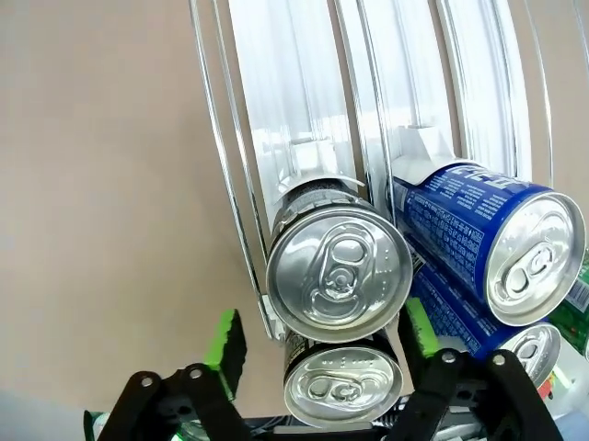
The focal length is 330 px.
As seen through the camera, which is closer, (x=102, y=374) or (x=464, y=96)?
(x=464, y=96)

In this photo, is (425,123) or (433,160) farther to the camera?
(425,123)

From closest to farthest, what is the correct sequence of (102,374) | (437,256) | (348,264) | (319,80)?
(348,264) < (437,256) < (319,80) < (102,374)

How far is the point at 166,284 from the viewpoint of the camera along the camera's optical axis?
25.2 centimetres

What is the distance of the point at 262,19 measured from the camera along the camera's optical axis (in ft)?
0.62

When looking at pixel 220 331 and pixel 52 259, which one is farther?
pixel 52 259

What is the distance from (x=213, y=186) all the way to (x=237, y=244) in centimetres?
4.7

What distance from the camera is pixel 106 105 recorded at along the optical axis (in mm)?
209

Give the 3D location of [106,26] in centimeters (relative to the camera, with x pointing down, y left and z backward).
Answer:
(-14.9, 14.0, -19.0)

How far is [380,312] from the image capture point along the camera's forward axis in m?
0.12

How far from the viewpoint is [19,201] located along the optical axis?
23.0cm

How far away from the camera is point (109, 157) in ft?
0.73

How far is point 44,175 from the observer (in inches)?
8.80

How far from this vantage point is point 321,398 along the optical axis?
0.431 ft

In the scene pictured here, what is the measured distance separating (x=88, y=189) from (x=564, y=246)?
0.30 m

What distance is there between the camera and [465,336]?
12.5cm

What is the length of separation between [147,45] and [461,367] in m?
0.26

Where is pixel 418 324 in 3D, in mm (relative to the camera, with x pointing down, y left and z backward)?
(39, -49, -122)

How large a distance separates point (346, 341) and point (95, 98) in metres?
0.23

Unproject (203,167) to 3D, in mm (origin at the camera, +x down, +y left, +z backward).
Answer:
(-40, 63, -225)

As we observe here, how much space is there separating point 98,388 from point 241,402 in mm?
165

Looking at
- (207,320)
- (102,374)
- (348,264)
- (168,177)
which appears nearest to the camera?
(348,264)

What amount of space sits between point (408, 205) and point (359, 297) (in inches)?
3.24
